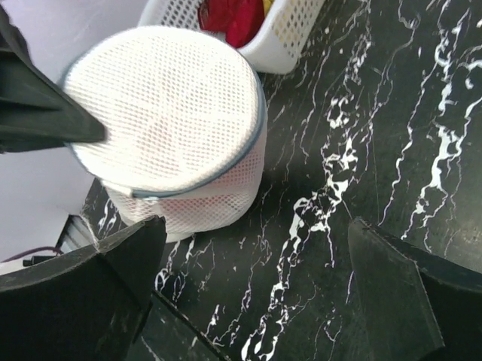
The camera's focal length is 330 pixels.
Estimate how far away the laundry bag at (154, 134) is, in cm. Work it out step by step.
Real span ≈ 15.2 cm
Edges: (71, 144), (266, 121)
Apparent span = √((266 − 71)² + (144 − 121)²) = 196 px
Distance from the camera = focal length × real span ÷ apparent span = 330 × 15.2 ÷ 196 = 25.6 cm
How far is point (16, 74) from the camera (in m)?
0.236
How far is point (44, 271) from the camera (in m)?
0.081
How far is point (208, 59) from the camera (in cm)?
28.4
